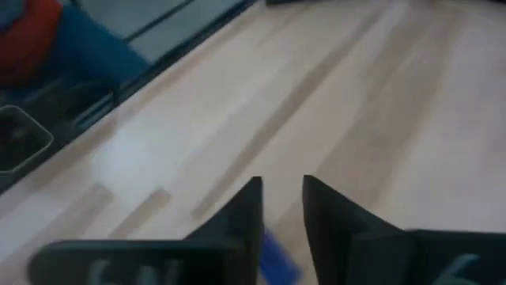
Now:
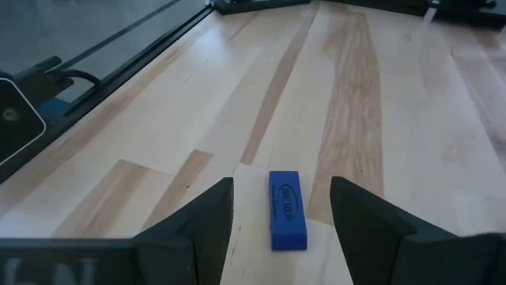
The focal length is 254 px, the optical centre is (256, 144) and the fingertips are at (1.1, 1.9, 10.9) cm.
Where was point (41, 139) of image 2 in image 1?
[49, 149]
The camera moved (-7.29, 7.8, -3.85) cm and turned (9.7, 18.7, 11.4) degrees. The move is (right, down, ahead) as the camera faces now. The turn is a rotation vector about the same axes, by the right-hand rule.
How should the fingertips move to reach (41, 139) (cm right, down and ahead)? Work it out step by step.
Match in image 1: (49, 149)
Lens distortion: small
With the camera's turn undone = (49, 149) rotated by (-9.7, -18.7, -11.4) degrees = (-150, 279)
Parallax in x = -150 - 41 = -191 px
Pixels from centre = -150 - 256 = -406 px
Depth = (focal length × move right - pixels from centre × move ahead) / parallax = (254 × (-7.29) - (-406) × (-3.85)) / (-191) = (-1851.66 - 1563.1) / (-191) = -3414.76 / (-191) = 17.9 cm
Right of the camera ≈ -15.3 cm
Down from the camera ≈ -0.3 cm
Offset = (right, down, depth) - fingertips = (-15.3, -0.3, 17.9) - (1.1, 1.9, 10.9) = (-16.4, -2.2, 7.0) cm
Would closing now pinch that exact spot? no
